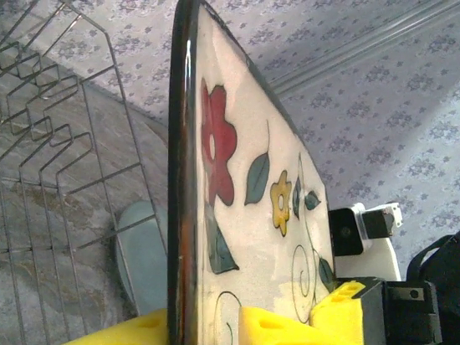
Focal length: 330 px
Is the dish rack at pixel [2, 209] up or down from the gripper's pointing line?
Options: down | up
down
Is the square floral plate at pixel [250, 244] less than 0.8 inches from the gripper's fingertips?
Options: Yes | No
No
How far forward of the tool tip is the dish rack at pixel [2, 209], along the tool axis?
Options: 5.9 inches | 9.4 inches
9.4 inches
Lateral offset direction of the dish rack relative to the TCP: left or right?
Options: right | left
left
